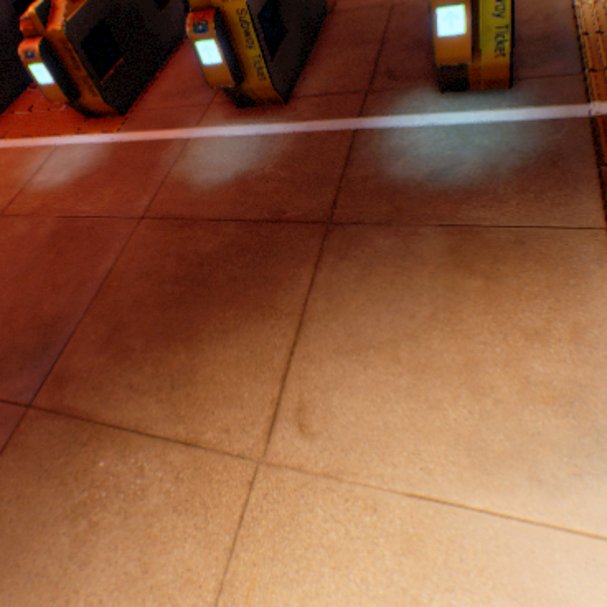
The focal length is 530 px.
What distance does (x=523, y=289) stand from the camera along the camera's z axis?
9.31ft

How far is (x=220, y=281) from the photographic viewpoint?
11.0 ft

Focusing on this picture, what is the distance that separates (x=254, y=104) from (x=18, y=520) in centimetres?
343

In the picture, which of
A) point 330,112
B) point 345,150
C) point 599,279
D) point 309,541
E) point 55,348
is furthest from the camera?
point 330,112

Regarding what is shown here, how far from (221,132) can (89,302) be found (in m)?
1.84

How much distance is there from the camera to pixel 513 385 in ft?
8.45

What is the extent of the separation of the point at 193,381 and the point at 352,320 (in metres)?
0.93

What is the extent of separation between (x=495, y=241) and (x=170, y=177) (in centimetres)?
250

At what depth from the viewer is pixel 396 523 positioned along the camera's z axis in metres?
2.36

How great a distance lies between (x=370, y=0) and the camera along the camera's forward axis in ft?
16.9

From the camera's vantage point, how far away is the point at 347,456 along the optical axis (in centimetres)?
256

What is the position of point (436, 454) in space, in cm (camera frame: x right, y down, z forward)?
(55, 62, 248)

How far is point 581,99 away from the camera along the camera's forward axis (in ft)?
11.6

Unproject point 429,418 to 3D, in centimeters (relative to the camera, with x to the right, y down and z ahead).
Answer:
(55, 49, 257)

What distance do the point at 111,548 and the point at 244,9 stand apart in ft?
11.2

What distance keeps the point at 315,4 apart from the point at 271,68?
1429 mm

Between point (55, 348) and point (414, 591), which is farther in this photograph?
point (55, 348)

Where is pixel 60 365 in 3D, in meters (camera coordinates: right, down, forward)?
(-1.51, 0.36, 3.24)

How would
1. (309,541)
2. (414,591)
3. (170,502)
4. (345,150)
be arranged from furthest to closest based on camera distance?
(345,150), (170,502), (309,541), (414,591)

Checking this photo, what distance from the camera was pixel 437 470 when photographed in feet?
8.01

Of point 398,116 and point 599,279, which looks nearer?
point 599,279

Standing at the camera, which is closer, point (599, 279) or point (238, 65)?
point (599, 279)

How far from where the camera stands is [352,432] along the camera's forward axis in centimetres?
261
